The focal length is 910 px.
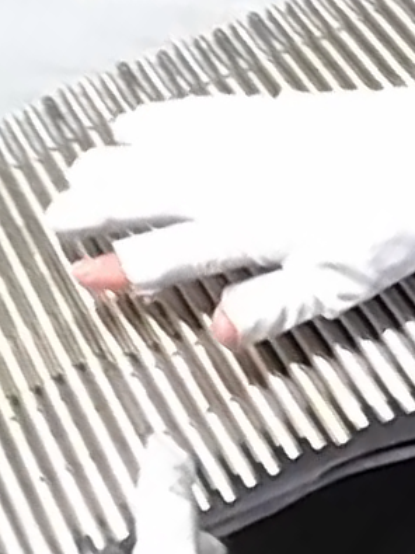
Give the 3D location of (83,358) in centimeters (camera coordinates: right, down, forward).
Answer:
(-5.2, 3.4, 38.0)

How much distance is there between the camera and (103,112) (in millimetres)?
438

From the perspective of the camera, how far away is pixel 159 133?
1.261 ft

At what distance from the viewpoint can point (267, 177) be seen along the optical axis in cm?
36.5

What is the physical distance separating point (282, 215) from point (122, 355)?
89mm

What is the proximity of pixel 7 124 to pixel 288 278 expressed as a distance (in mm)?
174

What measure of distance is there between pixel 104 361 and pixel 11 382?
0.129 feet

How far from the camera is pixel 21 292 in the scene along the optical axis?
394 millimetres

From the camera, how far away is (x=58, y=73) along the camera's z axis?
460 millimetres

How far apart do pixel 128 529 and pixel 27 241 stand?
137mm

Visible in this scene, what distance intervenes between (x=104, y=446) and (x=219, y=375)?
2.15 inches

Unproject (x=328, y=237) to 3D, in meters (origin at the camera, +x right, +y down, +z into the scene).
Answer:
(0.046, -0.015, 0.348)

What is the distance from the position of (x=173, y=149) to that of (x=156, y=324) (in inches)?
2.90

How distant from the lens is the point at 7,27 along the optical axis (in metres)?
0.473

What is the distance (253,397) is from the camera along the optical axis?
0.368 meters

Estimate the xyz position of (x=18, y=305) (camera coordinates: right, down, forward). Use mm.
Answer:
(-81, 12, 391)

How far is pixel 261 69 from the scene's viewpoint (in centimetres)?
44.4

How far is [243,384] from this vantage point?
370mm
